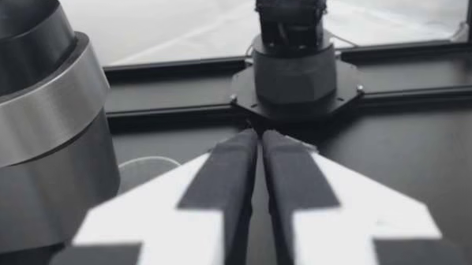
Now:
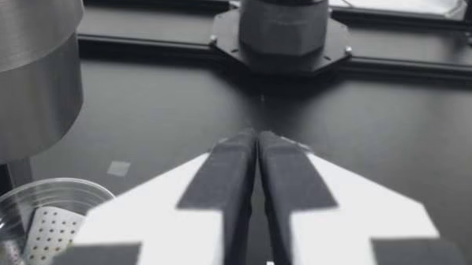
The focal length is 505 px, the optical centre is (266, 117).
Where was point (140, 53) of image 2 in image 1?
[168, 121]
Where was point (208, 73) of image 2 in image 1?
[233, 130]
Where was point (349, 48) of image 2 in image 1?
[360, 86]
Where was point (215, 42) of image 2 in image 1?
[235, 100]
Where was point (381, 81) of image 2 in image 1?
[396, 113]
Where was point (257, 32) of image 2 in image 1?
[272, 86]
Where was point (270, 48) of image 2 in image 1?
[286, 98]
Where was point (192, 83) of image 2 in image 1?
[219, 142]
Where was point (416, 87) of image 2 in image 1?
[431, 113]
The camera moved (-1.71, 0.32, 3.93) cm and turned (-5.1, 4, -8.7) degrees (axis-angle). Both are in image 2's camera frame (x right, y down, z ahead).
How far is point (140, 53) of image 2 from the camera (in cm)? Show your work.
Match in image 1: (168, 121)
Lens distortion: small
With the camera's turn undone = (168, 121) rotated by (5.1, -4, 8.7) degrees = (134, 58)
Shift in x = 134 - 140 = -6 px, too small to triangulate
Depth by eye: about 67.3 cm
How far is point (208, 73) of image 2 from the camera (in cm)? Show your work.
Match in image 1: (233, 130)
Lens distortion: small
With the camera's turn undone = (233, 130) rotated by (5.1, -4, 8.7) degrees = (199, 77)
Shift in x = 199 - 208 = -9 px, too small to triangulate
Depth by eye: about 65.0 cm
